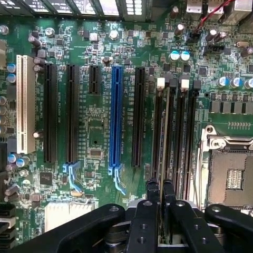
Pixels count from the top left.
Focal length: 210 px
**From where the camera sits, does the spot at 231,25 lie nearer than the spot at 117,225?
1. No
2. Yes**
1.

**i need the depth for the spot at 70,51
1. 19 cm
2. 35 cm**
1.

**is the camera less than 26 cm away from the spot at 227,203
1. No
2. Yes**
2.

